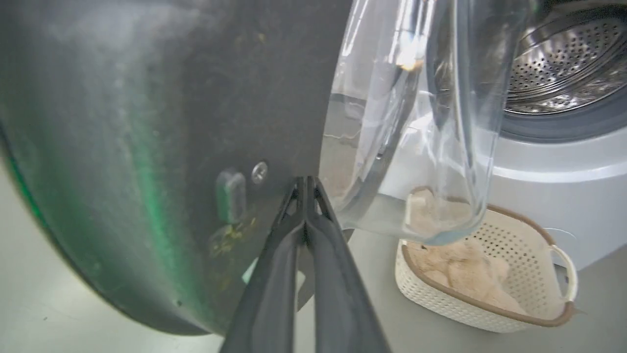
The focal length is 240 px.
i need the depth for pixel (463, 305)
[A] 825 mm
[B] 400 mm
B
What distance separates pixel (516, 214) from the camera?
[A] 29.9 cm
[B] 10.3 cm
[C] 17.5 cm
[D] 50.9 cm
D
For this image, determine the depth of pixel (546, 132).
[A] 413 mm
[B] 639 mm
A
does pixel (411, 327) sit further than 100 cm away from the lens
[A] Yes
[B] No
B
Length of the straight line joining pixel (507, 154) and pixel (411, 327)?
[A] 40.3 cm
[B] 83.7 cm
A
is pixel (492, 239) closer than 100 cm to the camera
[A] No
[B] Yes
B
